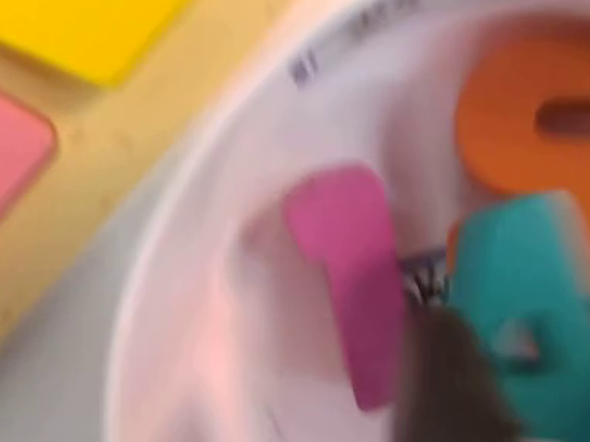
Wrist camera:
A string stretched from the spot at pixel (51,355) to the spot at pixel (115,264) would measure 0.02 metres.
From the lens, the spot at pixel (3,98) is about 0.14 metres away.
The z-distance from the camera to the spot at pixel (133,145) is 0.15 metres.
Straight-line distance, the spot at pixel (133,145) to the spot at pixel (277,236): 0.03 metres.
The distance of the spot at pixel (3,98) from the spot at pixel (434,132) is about 0.07 metres.
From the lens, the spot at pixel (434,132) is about 0.15 metres away.
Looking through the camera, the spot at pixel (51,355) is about 0.15 metres away.
